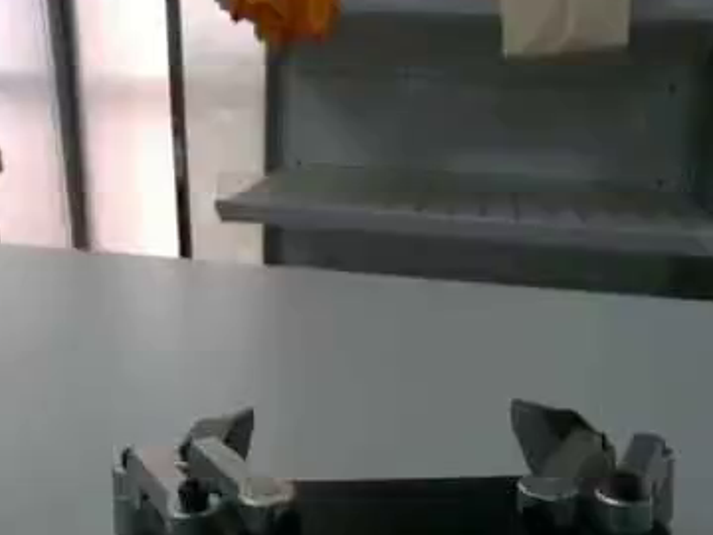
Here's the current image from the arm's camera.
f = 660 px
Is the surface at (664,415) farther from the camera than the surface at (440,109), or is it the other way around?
the surface at (440,109)

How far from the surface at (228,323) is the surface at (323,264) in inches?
about 42.7 inches

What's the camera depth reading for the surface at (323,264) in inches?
about 61.9 inches

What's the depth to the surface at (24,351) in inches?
about 17.2 inches

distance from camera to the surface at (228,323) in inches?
about 19.3 inches

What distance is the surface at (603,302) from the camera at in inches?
about 21.8 inches

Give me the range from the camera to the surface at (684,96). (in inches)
about 52.5 inches

